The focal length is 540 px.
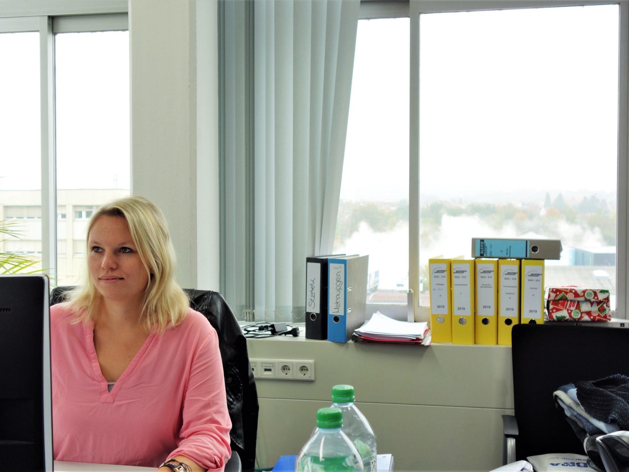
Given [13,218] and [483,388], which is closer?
[483,388]

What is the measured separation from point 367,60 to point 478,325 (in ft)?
4.05

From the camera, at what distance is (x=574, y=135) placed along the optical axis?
2.30 m

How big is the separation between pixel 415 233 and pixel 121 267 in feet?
4.48

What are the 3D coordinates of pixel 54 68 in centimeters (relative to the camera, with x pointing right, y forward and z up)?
(-125, 258, 81)

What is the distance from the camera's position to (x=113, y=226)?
1.39 metres

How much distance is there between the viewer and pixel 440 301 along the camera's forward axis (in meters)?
2.04

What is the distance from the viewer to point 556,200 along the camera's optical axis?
7.59ft

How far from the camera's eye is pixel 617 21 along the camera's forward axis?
2257 millimetres

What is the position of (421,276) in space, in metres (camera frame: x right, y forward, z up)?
(0.47, 2.39, -0.18)

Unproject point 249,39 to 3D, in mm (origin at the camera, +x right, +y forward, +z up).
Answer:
(-279, 2316, 844)

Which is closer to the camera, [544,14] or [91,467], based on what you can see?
[91,467]

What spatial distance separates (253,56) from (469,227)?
1181mm

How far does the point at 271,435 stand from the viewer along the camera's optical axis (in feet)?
6.88

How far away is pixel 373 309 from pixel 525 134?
3.25 feet

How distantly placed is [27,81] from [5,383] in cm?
237

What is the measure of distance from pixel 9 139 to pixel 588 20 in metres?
2.68

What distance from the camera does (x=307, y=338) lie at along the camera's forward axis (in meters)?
2.10

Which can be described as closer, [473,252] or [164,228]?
[164,228]

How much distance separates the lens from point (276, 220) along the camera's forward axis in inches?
90.8

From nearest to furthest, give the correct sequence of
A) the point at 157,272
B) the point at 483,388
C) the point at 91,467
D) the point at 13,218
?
1. the point at 91,467
2. the point at 157,272
3. the point at 483,388
4. the point at 13,218

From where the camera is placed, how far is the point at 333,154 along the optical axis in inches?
89.6

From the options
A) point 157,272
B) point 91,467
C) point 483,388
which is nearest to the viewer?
point 91,467
